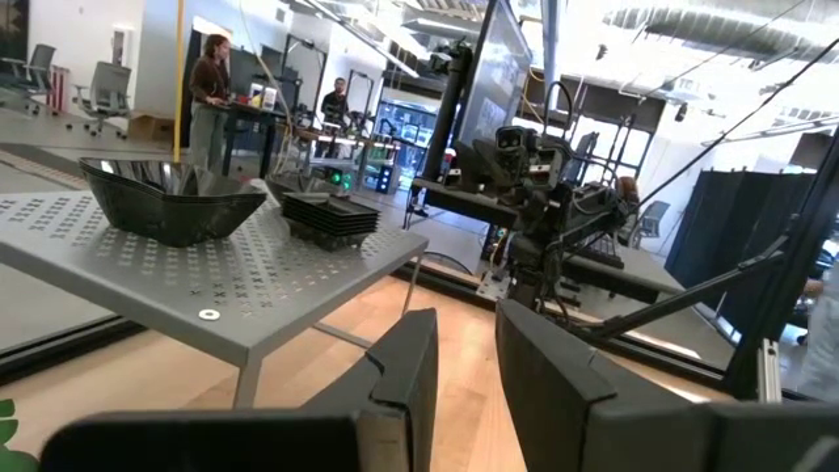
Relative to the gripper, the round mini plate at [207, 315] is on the left.
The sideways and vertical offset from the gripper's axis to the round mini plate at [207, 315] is 4.4 inches to the left and 1.8 inches down.
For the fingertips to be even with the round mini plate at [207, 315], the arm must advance 3.0 inches.
